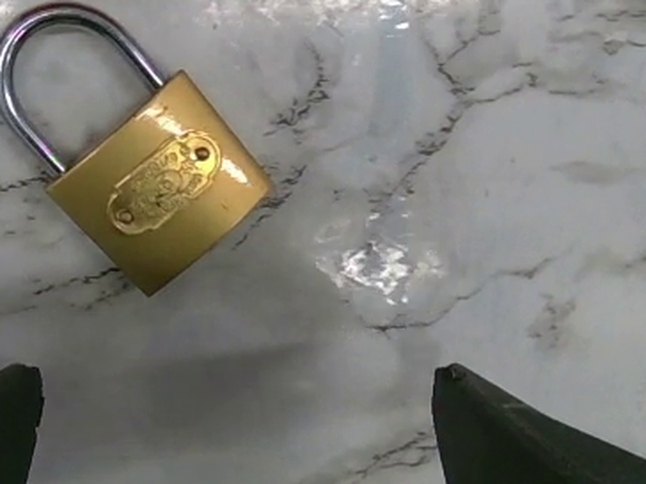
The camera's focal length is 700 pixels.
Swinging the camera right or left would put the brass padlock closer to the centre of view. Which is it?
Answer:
left
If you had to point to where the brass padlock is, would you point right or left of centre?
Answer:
left
